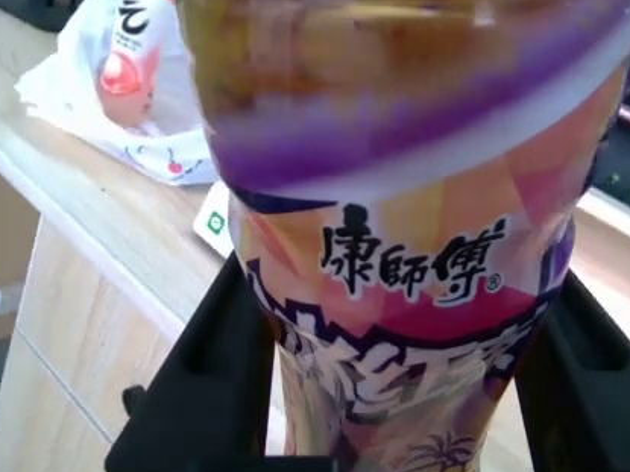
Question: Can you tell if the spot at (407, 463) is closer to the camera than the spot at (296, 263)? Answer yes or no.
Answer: No.

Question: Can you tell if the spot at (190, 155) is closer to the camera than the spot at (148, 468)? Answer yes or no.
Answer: No.

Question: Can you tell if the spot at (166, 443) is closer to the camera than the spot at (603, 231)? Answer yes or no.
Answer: Yes.

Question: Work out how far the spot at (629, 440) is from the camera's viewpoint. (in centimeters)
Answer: 6.3 centimeters.

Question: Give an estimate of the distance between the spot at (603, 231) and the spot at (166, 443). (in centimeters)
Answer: 65.4 centimeters.

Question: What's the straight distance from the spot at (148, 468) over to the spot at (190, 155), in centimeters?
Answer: 48.4 centimeters.

